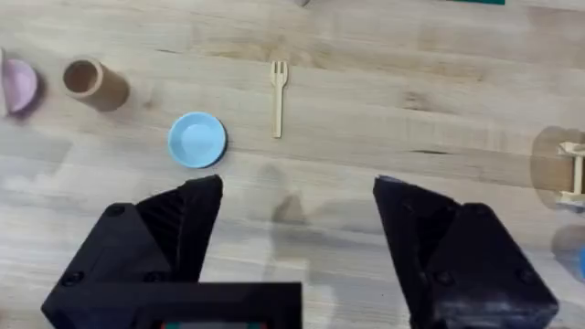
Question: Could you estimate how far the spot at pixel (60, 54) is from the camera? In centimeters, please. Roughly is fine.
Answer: ~49 cm.

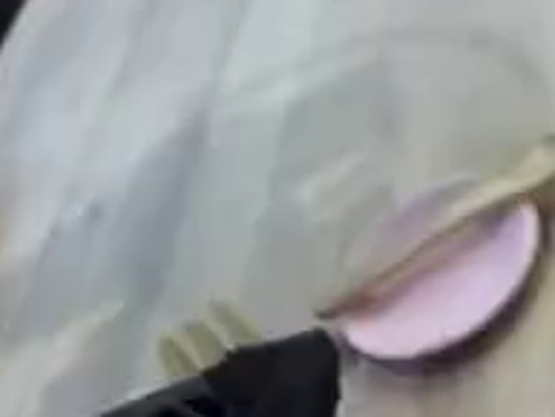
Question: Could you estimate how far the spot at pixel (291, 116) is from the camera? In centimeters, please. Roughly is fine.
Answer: ~51 cm.

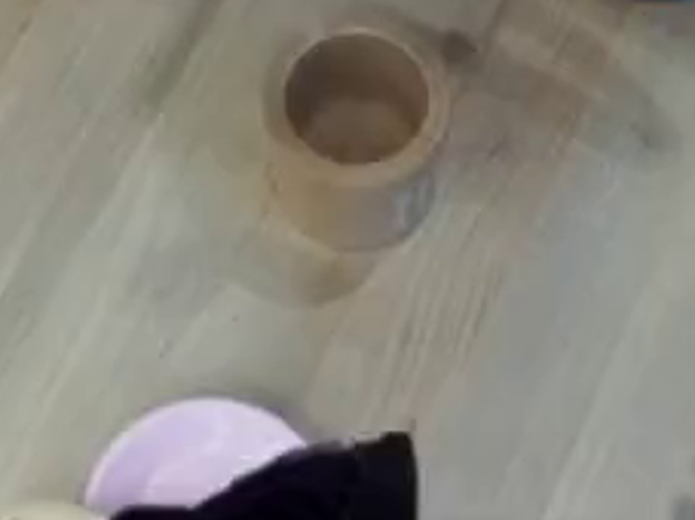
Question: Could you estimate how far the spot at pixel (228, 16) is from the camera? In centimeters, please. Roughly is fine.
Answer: ~42 cm.

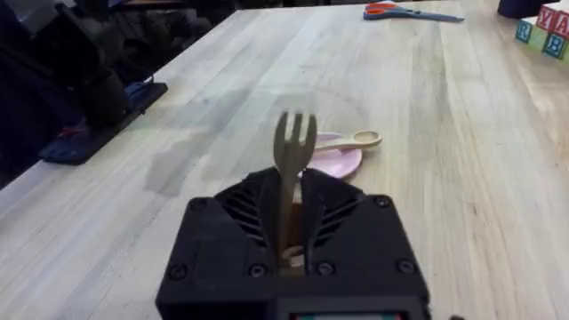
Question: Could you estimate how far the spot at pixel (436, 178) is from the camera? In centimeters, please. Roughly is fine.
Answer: ~31 cm.

